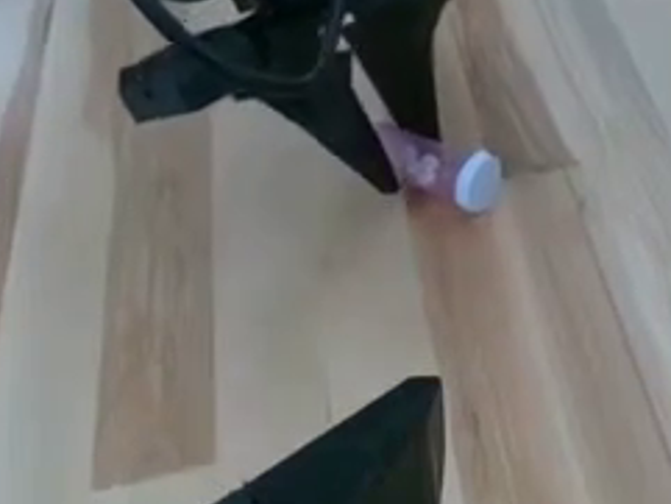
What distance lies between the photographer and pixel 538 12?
0.495 metres

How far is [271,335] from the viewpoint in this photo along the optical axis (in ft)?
1.283

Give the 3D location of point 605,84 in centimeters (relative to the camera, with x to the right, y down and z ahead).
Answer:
(13.8, -8.6, 44.8)

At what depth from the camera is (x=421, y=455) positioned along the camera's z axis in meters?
0.091

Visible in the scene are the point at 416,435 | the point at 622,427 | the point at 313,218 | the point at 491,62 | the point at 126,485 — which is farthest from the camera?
the point at 491,62

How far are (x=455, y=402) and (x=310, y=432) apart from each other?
0.185ft

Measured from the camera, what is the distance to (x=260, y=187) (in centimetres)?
44.9

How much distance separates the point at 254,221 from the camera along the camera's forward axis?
435 millimetres

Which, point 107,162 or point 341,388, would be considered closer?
point 341,388

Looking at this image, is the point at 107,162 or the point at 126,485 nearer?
the point at 126,485

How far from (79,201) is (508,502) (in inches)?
10.15

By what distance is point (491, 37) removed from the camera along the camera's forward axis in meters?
0.490

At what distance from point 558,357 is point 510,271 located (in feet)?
0.161

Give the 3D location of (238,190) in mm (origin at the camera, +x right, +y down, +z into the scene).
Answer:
(-43, -29, 450)

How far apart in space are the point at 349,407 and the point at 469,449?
2.02 inches

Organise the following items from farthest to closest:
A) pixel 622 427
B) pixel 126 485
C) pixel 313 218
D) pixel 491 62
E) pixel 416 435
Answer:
pixel 491 62
pixel 313 218
pixel 126 485
pixel 622 427
pixel 416 435

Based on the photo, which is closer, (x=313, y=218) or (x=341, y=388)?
(x=341, y=388)

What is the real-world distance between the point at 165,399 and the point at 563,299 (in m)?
0.165

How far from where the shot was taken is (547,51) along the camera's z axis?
0.473 m

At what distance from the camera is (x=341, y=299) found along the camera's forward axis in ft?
1.296

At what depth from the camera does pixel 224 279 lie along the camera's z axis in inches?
16.37

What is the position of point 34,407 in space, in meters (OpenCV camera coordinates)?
(-0.114, 0.062, 0.393)

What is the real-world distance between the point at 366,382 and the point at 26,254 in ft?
0.583
